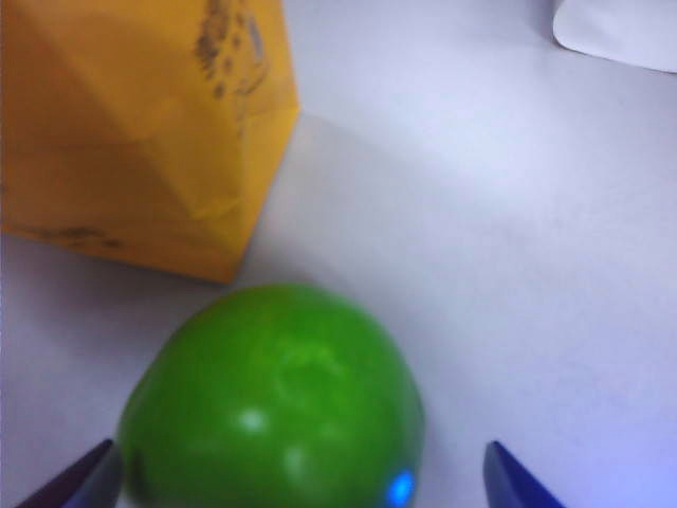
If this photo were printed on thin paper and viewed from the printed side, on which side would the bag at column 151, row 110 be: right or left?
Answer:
left
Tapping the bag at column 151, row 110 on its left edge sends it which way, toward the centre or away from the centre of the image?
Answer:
toward the centre
